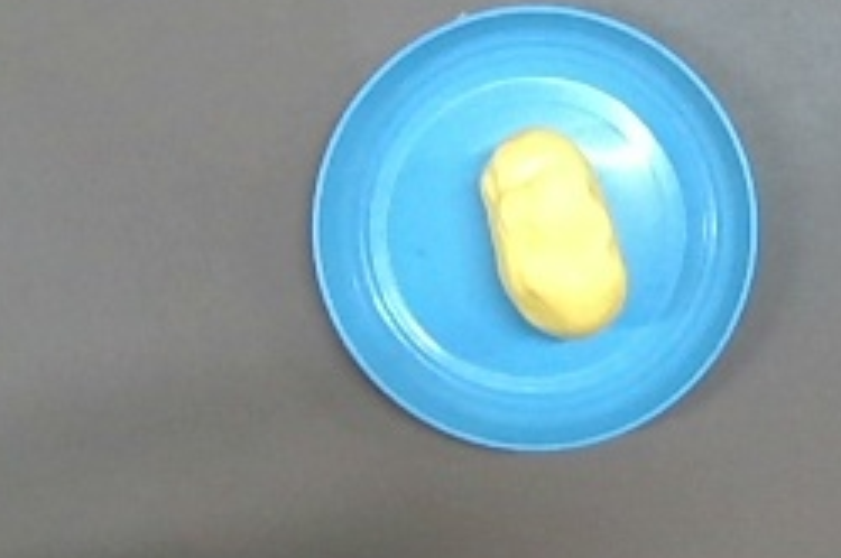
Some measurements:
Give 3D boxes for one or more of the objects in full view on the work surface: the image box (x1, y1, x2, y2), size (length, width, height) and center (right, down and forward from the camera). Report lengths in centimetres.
1. blue plate: [313, 7, 757, 450]; [19.2, 19.2, 1.6]; [5.0, -2.2, 58.3] cm

